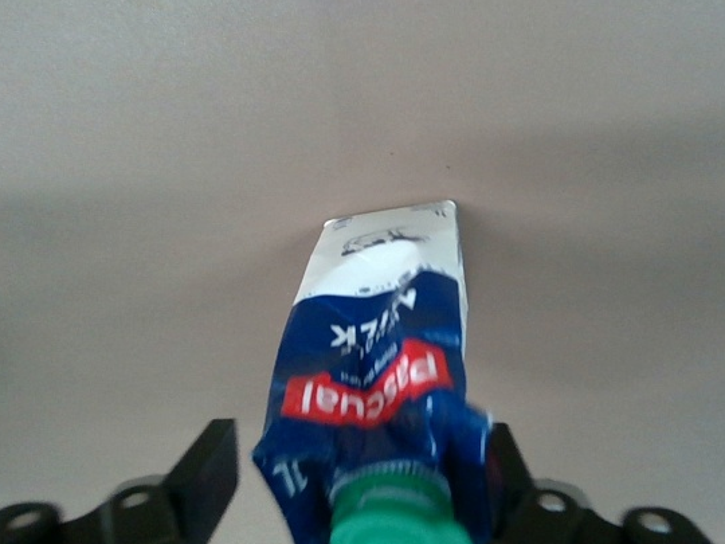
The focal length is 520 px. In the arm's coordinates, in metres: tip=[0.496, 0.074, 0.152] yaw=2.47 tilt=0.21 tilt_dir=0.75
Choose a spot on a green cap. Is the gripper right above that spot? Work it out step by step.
Green cap: pixel (402, 536)
Going straight down, the gripper lands at: (363, 443)
Error right in the image ~ 0.013 m
Error up in the image ~ 0.009 m, after correcting for the viewing angle (in raw pixels, the point is below the landing spot)
Image right, in the arm's axes = (cos(yaw), sin(yaw)) = (cos(2.47), sin(2.47)) = (-0.783, 0.622)
Image up, in the arm's axes = (-sin(yaw), cos(yaw)) = (-0.622, -0.783)
Move = error right * image right + error up * image up = 0.013 * (-0.783, 0.622) + 0.009 * (-0.622, -0.783) = (-0.016, 0.001) m
Target = tip + move = (0.496, 0.074) + (-0.016, 0.001) = (0.480, 0.075) m
Distance to move = sqrt((-0.016)**2 + 0.001**2) = 0.016 m
Lined up (within 0.02 m)? 0.016 < 0.02, so yes
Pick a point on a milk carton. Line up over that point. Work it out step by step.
Milk carton: pixel (381, 372)
Going straight down, the gripper lands at: (363, 443)
Error right in the image ~ 0.007 m
Error up in the image ~ 0.030 m
Image right, in the arm's axes = (cos(yaw), sin(yaw)) = (cos(2.47), sin(2.47)) = (-0.783, 0.622)
Image up, in the arm's axes = (-sin(yaw), cos(yaw)) = (-0.622, -0.783)
Move = error right * image right + error up * image up = 0.007 * (-0.783, 0.622) + 0.030 * (-0.622, -0.783) = (-0.024, -0.019) m
Target = tip + move = (0.496, 0.074) + (-0.024, -0.019) = (0.472, 0.055) m
Distance to move = sqrt((-0.024)**2 + (-0.019)**2) = 0.031 m
Lined up before moving (within 0.02 m)? 0.031 >= 0.02, so no
